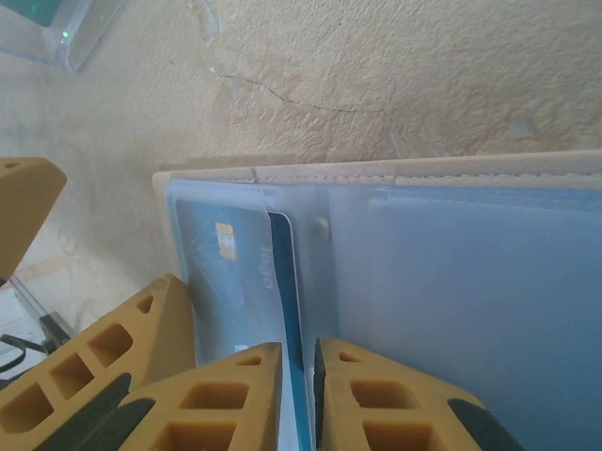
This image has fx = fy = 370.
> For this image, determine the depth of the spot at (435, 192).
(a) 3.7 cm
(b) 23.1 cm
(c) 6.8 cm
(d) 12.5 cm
(c)
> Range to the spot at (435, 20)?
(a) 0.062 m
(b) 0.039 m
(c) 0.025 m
(a)
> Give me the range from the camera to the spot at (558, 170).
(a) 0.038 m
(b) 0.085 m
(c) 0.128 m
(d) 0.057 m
(d)
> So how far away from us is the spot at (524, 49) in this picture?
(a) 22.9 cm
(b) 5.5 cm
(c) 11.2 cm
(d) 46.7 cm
(b)
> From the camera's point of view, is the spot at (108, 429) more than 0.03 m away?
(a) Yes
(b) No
(a)
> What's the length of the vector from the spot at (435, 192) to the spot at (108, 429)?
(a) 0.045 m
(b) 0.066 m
(b)
